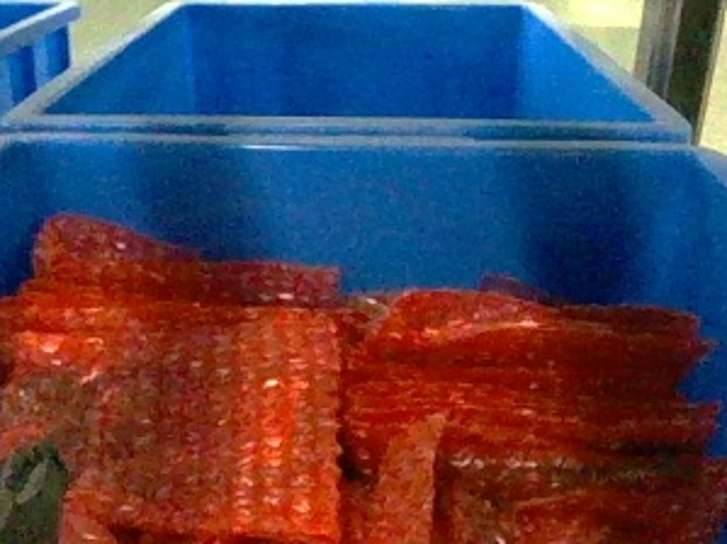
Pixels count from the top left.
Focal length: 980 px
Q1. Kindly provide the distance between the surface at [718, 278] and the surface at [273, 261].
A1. approx. 20.9 centimetres

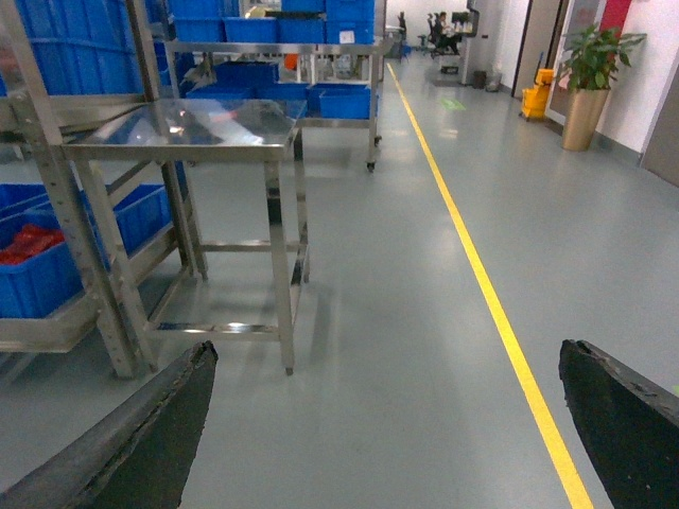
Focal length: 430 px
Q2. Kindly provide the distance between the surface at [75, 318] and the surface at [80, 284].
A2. approx. 14.8 centimetres

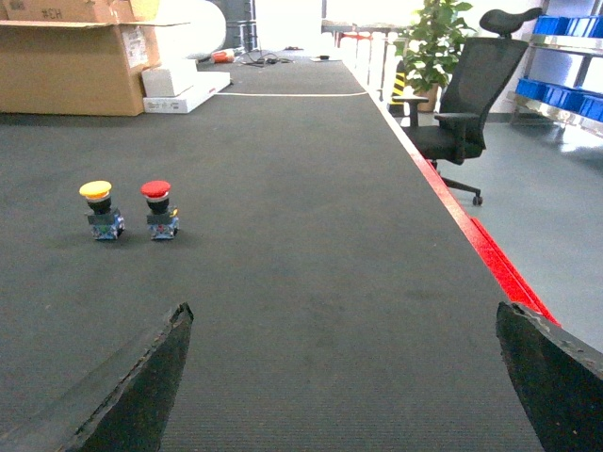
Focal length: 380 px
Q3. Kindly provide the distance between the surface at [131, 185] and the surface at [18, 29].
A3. approx. 70.9 centimetres

